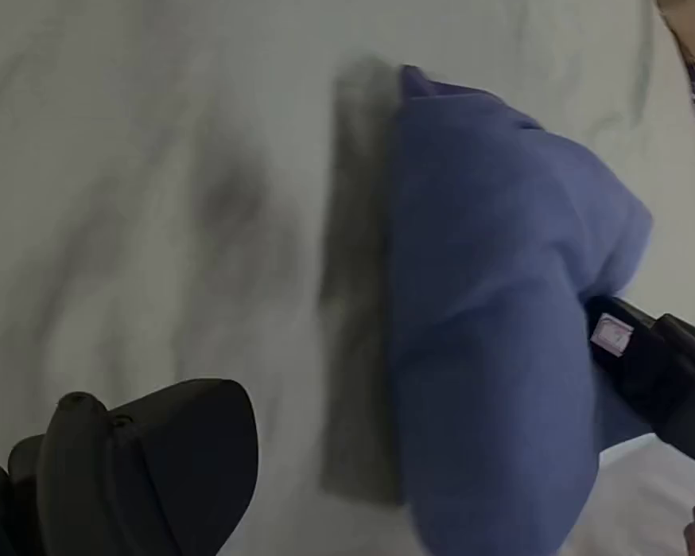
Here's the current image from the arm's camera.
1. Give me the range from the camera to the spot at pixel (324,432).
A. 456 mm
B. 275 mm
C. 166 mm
C. 166 mm
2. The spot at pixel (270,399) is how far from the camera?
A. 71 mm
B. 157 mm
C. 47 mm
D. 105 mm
B. 157 mm
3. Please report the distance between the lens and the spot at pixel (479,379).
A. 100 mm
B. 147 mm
B. 147 mm
